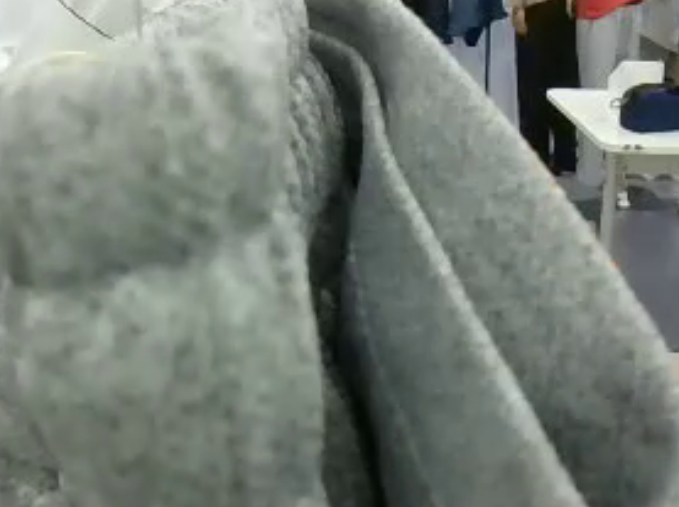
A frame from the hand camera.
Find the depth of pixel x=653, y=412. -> That's 71 mm.
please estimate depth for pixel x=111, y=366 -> The depth is 63 mm.
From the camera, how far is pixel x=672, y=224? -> Around 3698 mm.
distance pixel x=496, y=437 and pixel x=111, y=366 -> It's about 30 mm.
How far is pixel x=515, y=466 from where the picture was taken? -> It's roughly 67 mm from the lens.
